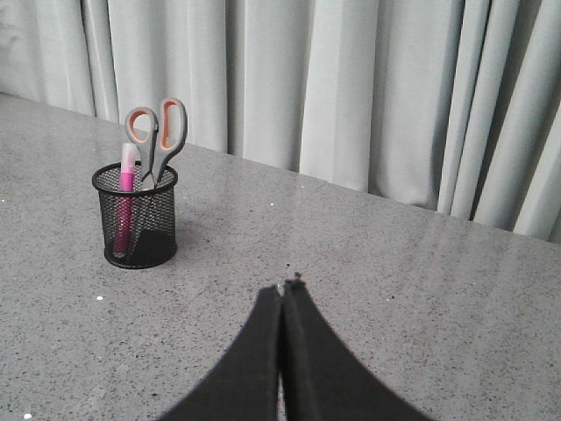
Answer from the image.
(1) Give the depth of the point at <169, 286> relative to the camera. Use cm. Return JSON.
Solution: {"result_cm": 46.2}
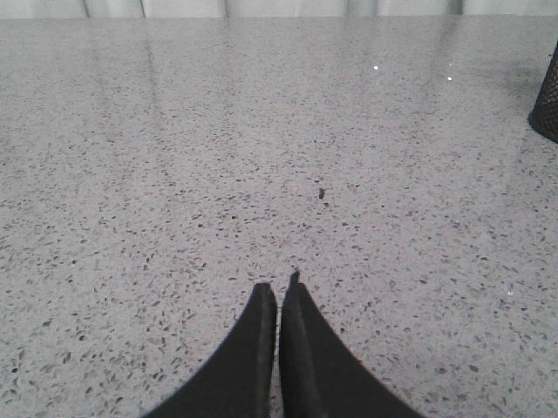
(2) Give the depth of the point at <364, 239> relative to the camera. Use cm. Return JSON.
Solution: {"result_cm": 20.2}
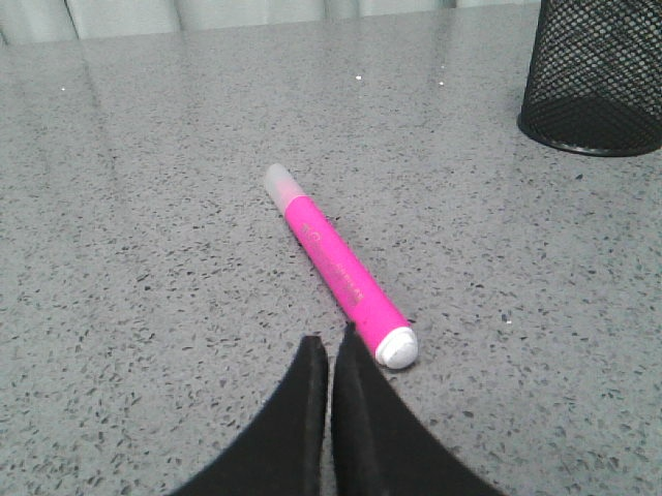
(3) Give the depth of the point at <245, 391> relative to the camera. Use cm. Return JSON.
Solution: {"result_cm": 16.2}
